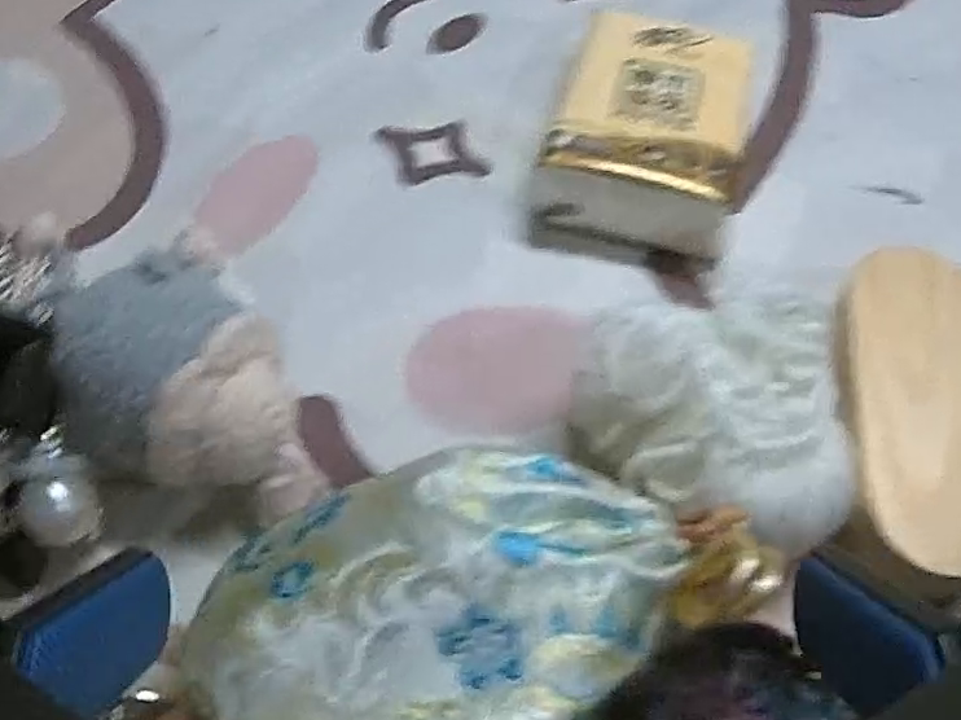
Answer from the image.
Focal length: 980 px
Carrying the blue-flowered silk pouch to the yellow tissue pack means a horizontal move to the right in the frame.
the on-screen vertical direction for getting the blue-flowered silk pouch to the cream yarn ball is up
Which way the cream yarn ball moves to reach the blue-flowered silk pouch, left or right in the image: left.
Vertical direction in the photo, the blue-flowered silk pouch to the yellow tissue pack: up.
